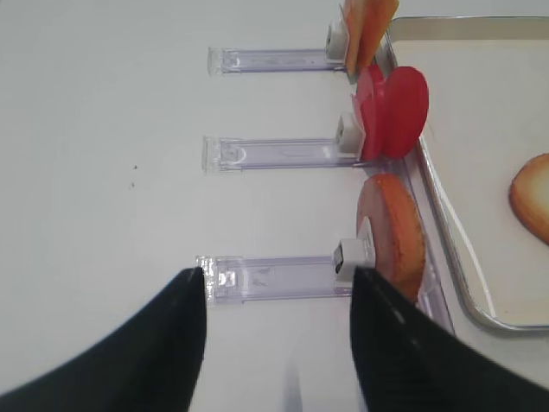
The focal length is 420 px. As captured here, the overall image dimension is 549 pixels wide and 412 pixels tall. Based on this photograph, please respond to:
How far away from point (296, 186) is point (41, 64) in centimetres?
32.6

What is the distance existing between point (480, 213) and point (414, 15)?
0.944 feet

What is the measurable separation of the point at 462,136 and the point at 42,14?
517 millimetres

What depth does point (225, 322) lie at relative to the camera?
318 millimetres

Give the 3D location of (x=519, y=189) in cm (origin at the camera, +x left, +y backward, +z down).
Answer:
(-21.4, -37.3, -1.5)

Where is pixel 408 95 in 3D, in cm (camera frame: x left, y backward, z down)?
(-10.9, -34.0, -9.0)

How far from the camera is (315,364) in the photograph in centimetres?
30.3

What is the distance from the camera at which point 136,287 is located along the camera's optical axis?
332 millimetres

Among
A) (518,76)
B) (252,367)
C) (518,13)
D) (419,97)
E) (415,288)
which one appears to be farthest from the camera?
(518,13)

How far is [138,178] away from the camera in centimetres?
38.7

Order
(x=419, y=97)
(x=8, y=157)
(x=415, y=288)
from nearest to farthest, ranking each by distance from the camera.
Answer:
(x=415, y=288), (x=419, y=97), (x=8, y=157)

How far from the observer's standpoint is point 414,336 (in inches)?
3.25

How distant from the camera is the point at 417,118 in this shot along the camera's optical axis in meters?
0.337

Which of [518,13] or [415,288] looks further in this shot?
[518,13]

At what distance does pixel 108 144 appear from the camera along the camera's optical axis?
0.409 metres

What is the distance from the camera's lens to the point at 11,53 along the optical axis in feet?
1.581

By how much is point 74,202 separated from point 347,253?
0.784ft

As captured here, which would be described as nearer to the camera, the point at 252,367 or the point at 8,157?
the point at 252,367

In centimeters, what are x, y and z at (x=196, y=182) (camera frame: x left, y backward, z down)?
(7.1, -38.6, -2.1)

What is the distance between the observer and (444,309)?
32.3cm

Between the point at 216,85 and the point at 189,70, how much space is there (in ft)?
0.132

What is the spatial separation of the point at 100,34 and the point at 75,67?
0.210 ft

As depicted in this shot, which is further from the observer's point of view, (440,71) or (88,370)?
(440,71)
